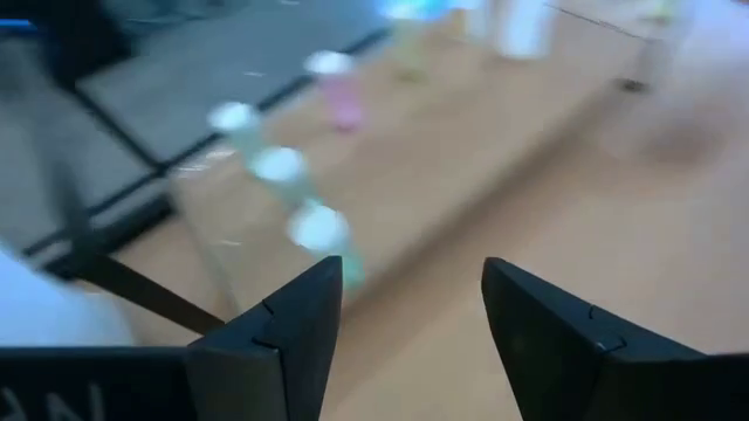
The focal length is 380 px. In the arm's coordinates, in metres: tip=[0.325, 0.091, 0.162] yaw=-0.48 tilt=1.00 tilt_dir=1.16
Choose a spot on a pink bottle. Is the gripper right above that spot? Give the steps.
Pink bottle: pixel (329, 64)
Where the gripper would land: (422, 400)
Offset right in the image ~ -0.054 m
Offset up in the image ~ 0.212 m
Image right, in the arm's axes = (cos(yaw), sin(yaw)) = (cos(-0.48), sin(-0.48)) = (0.887, -0.462)
Image up, in the arm's axes = (-sin(yaw), cos(yaw)) = (0.462, 0.887)
Move = offset right * image right + offset up * image up = -0.054 * (0.887, -0.462) + 0.212 * (0.462, 0.887) = (0.050, 0.213) m
Goal = tip + move = (0.325, 0.091) + (0.050, 0.213) = (0.375, 0.304) m
Length of the move = sqrt(0.050**2 + 0.213**2) = 0.219 m
Lined up (within 0.02 m)? 0.219 >= 0.02, so no
